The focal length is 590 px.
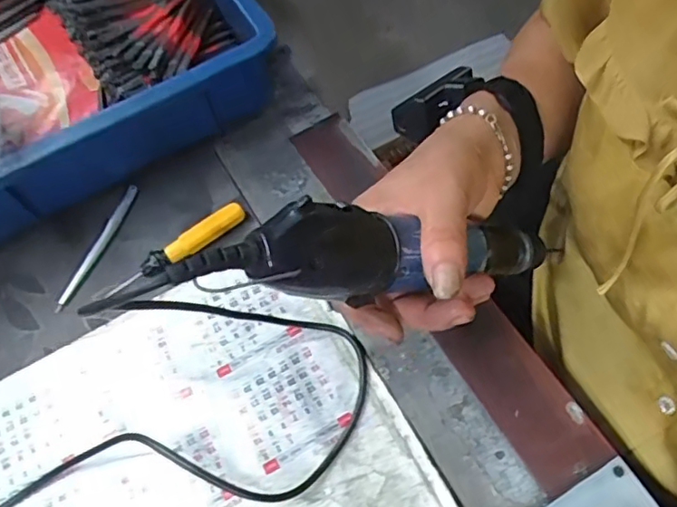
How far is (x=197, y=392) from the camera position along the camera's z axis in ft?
1.310

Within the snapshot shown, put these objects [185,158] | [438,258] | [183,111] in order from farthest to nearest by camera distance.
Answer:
[185,158] → [183,111] → [438,258]

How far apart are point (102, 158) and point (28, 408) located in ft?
0.587

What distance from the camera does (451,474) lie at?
35.7cm

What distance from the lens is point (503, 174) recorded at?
0.350 meters

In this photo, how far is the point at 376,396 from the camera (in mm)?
383

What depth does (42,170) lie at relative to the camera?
42.0cm

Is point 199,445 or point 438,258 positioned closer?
point 438,258

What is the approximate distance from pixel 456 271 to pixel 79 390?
0.281 metres

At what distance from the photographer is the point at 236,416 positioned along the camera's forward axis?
0.390 metres

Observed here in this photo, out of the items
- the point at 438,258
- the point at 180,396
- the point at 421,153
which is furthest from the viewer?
the point at 180,396

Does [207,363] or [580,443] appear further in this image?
[207,363]

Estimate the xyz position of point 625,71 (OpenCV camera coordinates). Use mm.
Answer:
(141, -89, 280)

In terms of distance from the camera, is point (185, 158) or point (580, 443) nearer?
point (580, 443)

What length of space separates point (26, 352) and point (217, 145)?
0.207 metres

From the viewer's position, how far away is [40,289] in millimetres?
455

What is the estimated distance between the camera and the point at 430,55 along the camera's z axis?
171.5cm

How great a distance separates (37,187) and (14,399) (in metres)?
0.146

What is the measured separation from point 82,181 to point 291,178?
0.502ft

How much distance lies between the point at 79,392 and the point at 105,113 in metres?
0.189

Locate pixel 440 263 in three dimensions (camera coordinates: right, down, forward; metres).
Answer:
(0.047, 0.004, 0.271)

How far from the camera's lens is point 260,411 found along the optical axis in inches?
15.30

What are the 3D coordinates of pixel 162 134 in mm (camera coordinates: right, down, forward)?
(-131, -89, 453)
